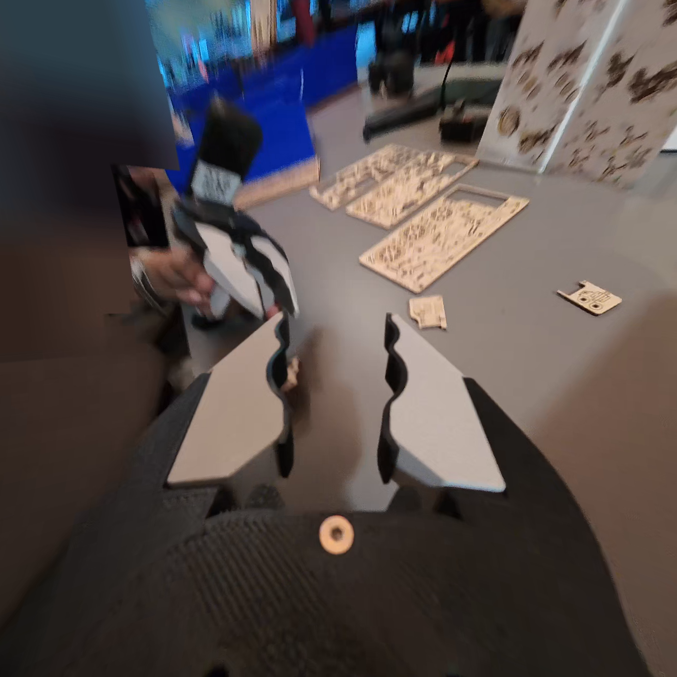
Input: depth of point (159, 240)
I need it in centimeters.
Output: 71.6 cm.
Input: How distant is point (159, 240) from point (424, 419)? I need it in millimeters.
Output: 841 mm.
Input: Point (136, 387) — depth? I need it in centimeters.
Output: 27.0 cm.
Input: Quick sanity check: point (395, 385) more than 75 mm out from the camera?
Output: Yes.
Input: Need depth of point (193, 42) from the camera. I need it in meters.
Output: 4.369 m.
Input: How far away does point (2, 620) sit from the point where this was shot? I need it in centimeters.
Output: 16.0 cm.
